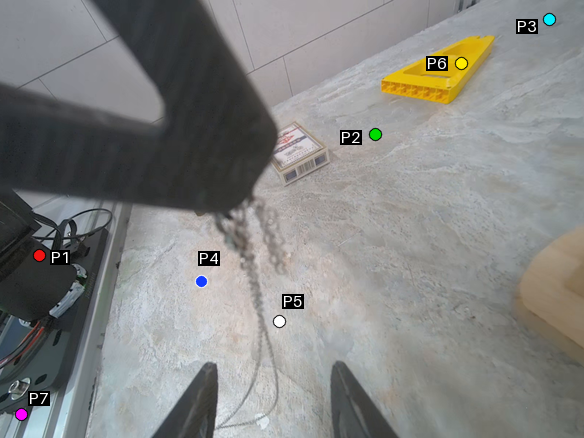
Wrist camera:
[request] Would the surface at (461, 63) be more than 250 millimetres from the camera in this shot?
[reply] yes
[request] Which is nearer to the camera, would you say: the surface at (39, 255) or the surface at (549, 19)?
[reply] the surface at (39, 255)
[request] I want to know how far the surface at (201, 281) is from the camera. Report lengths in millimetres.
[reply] approximately 230 millimetres
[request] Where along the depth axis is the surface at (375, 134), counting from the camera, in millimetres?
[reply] approximately 319 millimetres
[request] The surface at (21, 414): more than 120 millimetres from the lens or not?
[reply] yes
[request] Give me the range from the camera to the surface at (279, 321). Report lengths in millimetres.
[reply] approximately 183 millimetres
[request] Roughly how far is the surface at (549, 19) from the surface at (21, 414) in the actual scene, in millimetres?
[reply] approximately 731 millimetres
